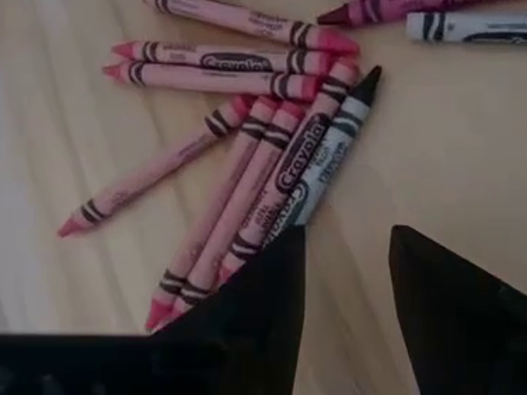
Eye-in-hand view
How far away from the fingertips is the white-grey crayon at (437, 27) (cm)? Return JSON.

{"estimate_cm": 7.7}

